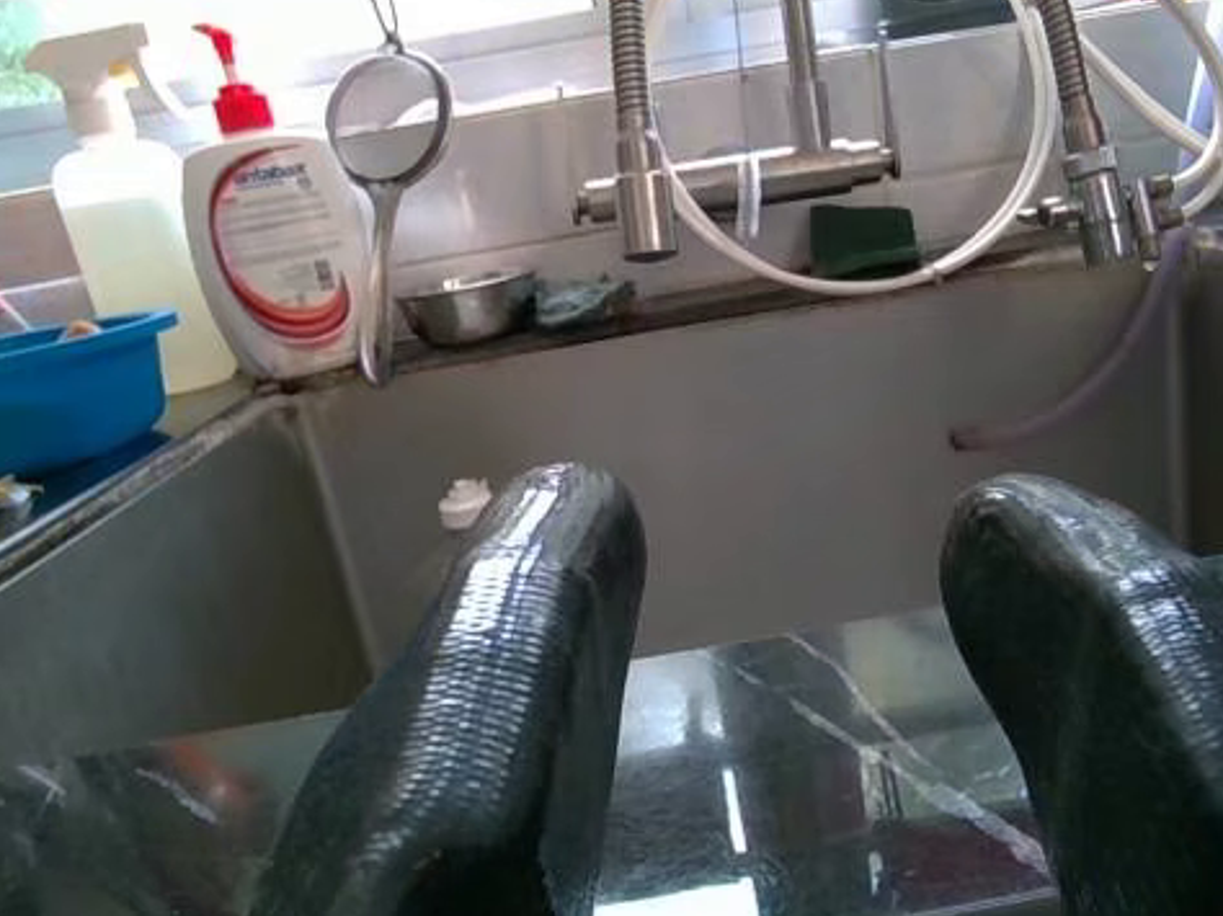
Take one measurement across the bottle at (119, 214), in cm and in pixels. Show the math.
Real size ≈ 6.7 cm
Edges: (68, 229), (180, 198)
Size in pixels = √((180 − 68)² + (229 − 198)²) = 116 px
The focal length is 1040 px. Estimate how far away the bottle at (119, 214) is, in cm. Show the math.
Distance = focal length × real size ÷ size in pixels = 1040 × 6.7 ÷ 116 = 60.1 cm
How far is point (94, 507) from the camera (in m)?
0.40
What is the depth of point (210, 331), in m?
0.58
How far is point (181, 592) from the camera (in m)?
0.44
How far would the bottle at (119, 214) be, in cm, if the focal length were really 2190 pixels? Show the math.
Distance = focal length × real size ÷ size in pixels = 2190 × 6.7 ÷ 116 = 126.5 cm
